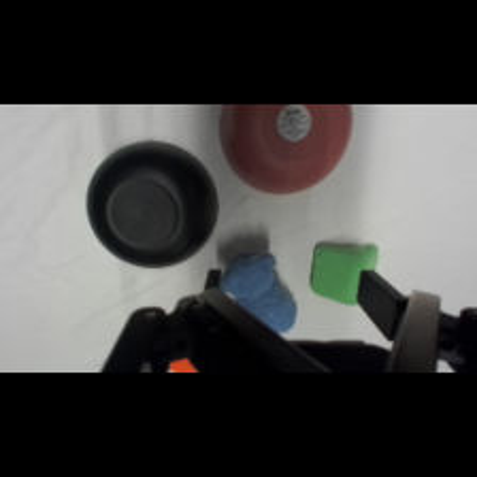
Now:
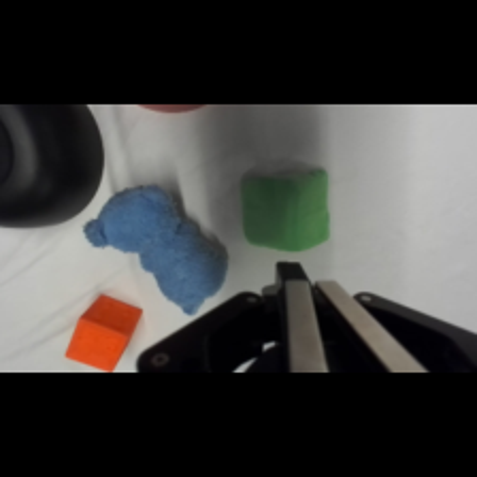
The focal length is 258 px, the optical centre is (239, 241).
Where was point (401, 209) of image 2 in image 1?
[425, 279]
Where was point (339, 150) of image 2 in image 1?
[387, 232]
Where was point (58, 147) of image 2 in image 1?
[199, 217]
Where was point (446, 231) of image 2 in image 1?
[455, 297]
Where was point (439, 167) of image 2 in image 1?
[456, 252]
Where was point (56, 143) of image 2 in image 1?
[198, 214]
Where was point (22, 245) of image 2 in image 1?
[139, 277]
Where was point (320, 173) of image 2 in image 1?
[373, 248]
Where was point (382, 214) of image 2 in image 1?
[411, 280]
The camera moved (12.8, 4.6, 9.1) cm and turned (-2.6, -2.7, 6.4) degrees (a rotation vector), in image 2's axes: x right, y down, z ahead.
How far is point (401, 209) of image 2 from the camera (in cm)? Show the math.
Match in image 1: (425, 279)
Lens distortion: small
With the camera's turn undone = (425, 279) rotated by (2.6, 2.7, -6.4) degrees = (446, 246)
Shift in x = 446 - 401 = 45 px
Pixels from centre = 446 - 239 = 207 px
Depth = (focal length * move right - pixels from centre * move ahead) / shift = (258 * 12.8 - 207 * 9.1) / 45 = (3302.4 - 1883.7) / 45 = 1418.7 / 45 = 31.5 cm
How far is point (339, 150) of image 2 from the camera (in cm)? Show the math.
Match in image 1: (387, 232)
Lens distortion: small
With the camera's turn undone = (387, 232) rotated by (2.6, 2.7, -6.4) degrees = (402, 202)
Shift in x = 402 - 339 = 63 px
Pixels from centre = 402 - 239 = 163 px
Depth = (focal length * move right - pixels from centre * move ahead) / shift = (258 * 12.8 - 163 * 9.1) / 63 = (3302.4 - 1483.3) / 63 = 1819.1 / 63 = 28.9 cm
